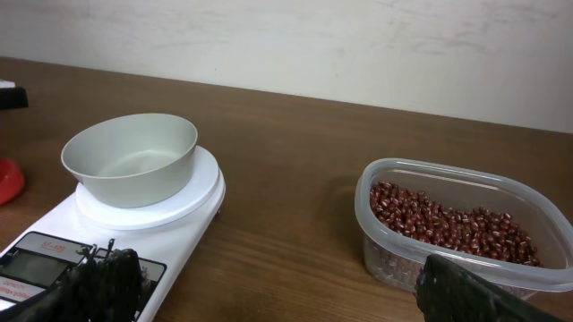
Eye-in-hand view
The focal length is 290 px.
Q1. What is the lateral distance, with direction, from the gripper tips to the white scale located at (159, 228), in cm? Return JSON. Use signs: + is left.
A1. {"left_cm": 11.7}

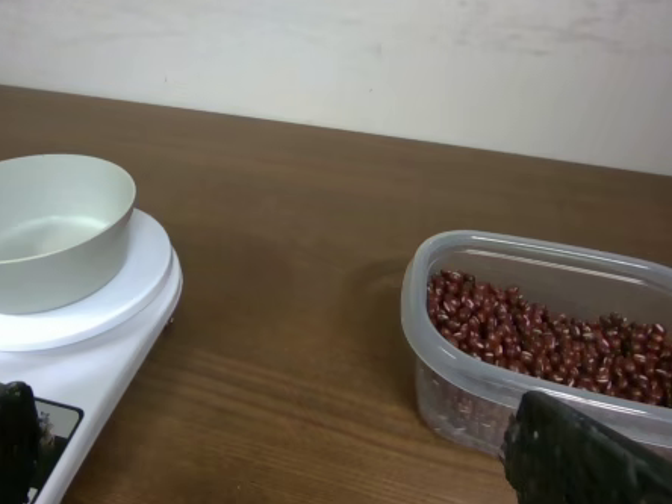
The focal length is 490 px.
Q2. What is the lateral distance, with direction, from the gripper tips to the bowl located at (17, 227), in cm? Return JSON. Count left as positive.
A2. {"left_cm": 17.9}

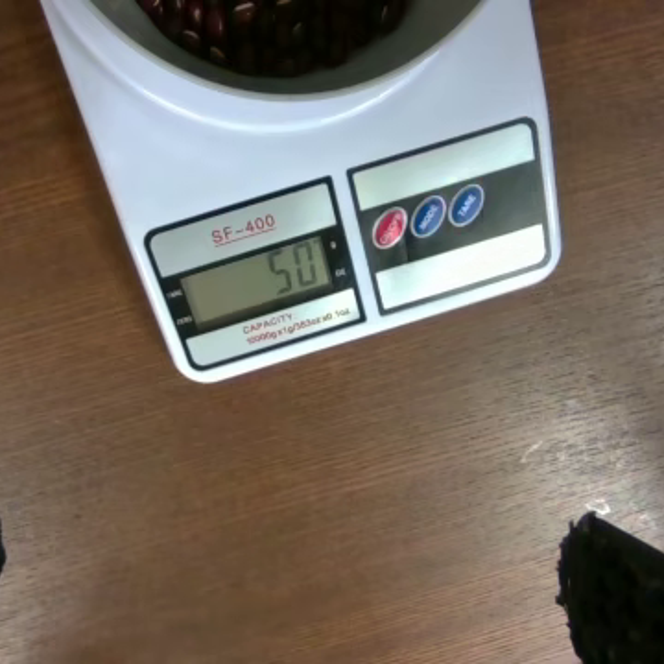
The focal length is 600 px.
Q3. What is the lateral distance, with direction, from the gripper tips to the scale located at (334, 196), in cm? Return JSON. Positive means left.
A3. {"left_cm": -1.5}

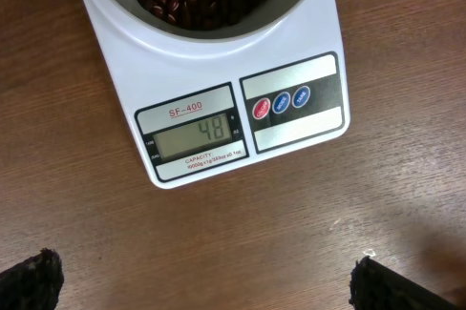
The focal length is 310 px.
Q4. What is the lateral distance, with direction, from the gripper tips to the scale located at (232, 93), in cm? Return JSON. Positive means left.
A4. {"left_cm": -1.4}

